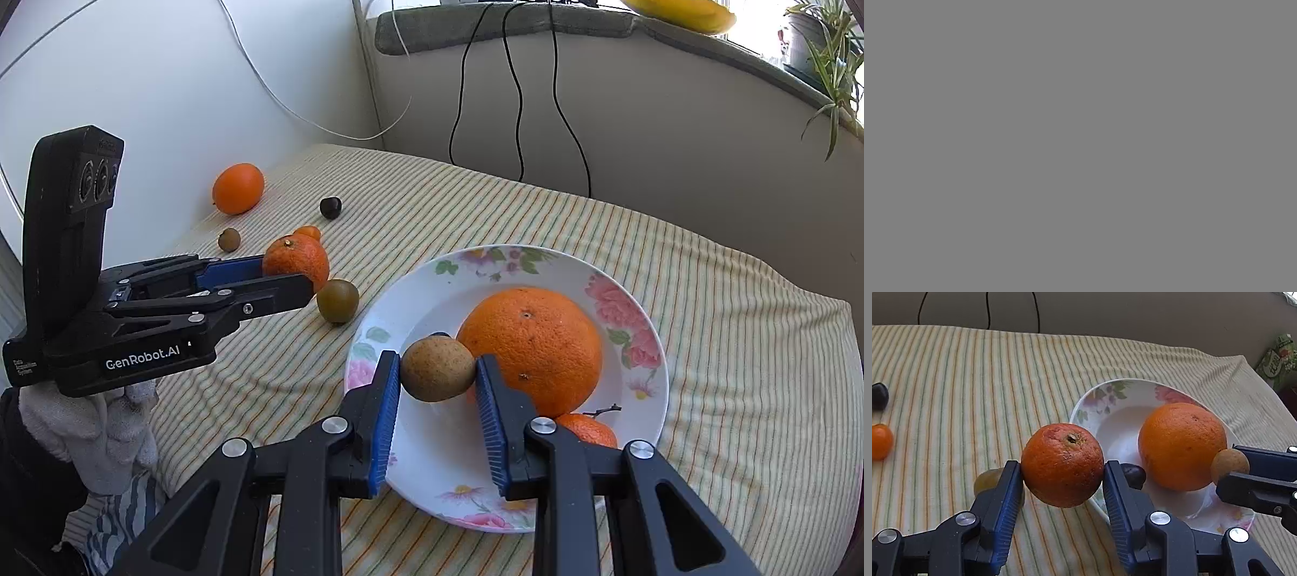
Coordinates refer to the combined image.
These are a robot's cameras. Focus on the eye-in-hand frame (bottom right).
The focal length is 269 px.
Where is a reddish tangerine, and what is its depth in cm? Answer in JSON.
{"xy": [1062, 465], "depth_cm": 9.8}
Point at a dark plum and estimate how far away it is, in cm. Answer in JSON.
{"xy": [875, 395], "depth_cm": 18.7}
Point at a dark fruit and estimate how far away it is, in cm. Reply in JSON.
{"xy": [1133, 473], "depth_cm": 17.9}
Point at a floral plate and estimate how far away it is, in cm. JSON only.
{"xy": [1112, 392], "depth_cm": 24.0}
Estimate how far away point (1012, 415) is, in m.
0.229
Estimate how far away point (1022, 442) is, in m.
0.211
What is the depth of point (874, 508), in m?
0.136
